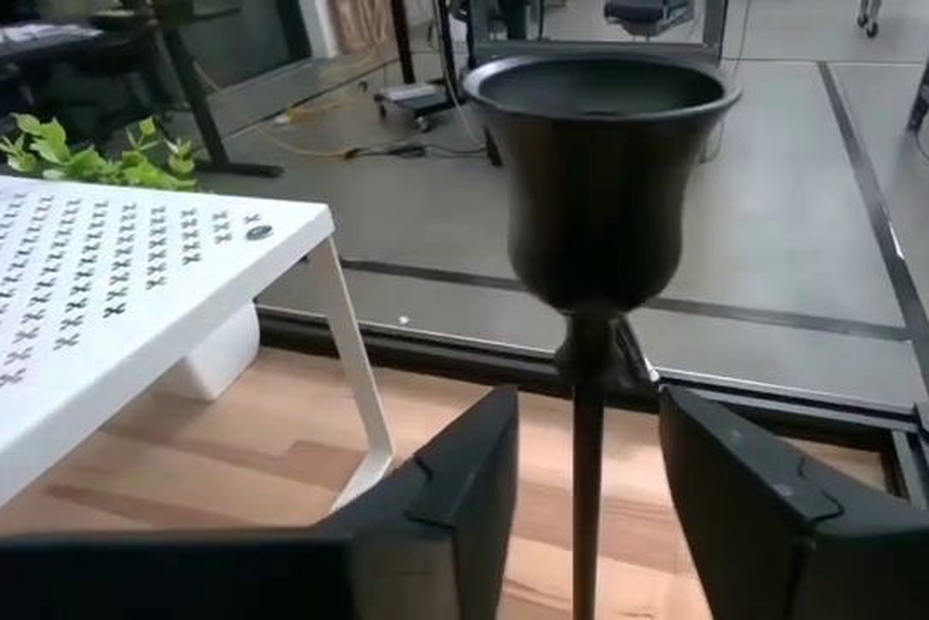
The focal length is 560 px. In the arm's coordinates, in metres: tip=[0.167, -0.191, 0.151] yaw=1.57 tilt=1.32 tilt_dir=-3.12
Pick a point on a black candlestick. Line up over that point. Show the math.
Black candlestick: at (597, 190)
Going straight down, the gripper lands at: (599, 409)
Error right in the picture ≈ 0.001 m
Error up in the picture ≈ -0.005 m (measured in the arm's xy plane; from this camera angle, the point appears above the landing spot)
Picture right, in the arm's axes = (cos(yaw), sin(yaw)) = (cos(1.57), sin(1.57)) = (0.001, 1.000)
Picture up, in the arm's axes = (-sin(yaw), cos(yaw)) = (-1.000, 0.001)
Move = error right · picture right + error up · picture up = 0.001 · (0.001, 1.000) + (-0.005) · (-1.000, 0.001) = (0.005, 0.001) m
Target = tip + move = (0.167, -0.191) + (0.005, 0.001) = (0.172, -0.190) m
Distance to move = √(0.005² + 0.001²) = 0.005 m
Lined up before the move (within 0.02 m)? 0.005 < 0.02, so yes
